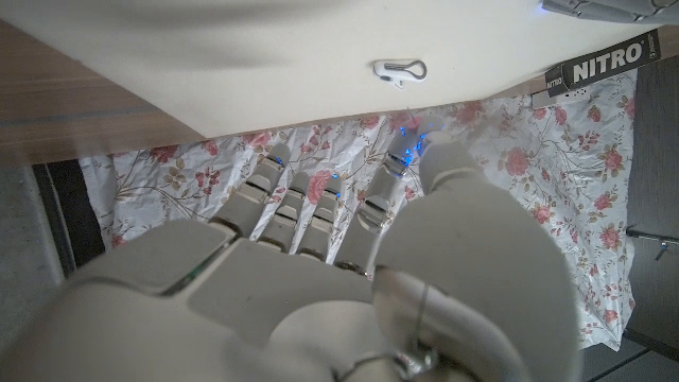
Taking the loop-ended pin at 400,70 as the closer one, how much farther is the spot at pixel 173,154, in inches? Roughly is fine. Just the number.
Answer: 11
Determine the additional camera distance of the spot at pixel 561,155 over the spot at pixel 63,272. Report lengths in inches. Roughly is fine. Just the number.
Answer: 10
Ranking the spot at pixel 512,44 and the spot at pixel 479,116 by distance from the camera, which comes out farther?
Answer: spot at pixel 479,116
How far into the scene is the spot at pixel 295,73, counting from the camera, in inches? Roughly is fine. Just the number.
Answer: 10
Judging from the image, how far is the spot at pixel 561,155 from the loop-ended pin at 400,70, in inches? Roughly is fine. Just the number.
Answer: 33
